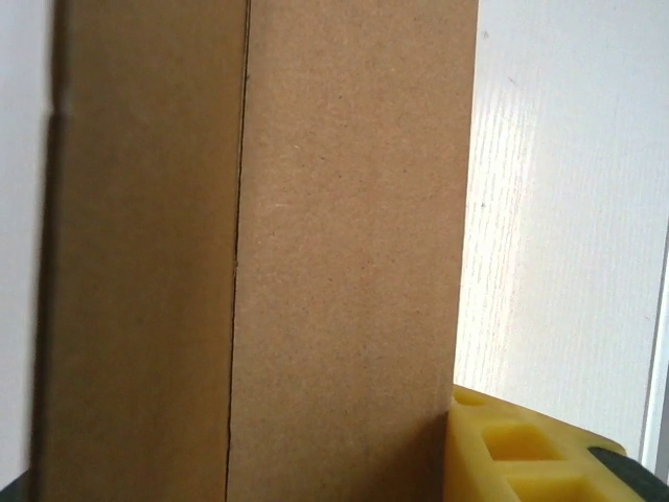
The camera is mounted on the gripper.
Question: Calculate the distance from the spot at pixel <394, 257> to the spot at pixel <623, 294>.
A. 22.3 centimetres
B. 44.5 centimetres
Answer: A. 22.3 centimetres

Question: What's the depth to the spot at pixel <506, 153>?
A. 11.5 centimetres
B. 5.9 centimetres
C. 22.2 centimetres
D. 3.1 centimetres
Answer: C. 22.2 centimetres

Question: How far is it from the spot at pixel <590, 252> over to the spot at pixel <440, 433>?
A. 20.2 centimetres
B. 9.8 centimetres
Answer: A. 20.2 centimetres

Question: nearer the camera? the spot at pixel <605, 336> or the spot at pixel <394, 257>
A. the spot at pixel <394, 257>
B. the spot at pixel <605, 336>
Answer: A. the spot at pixel <394, 257>

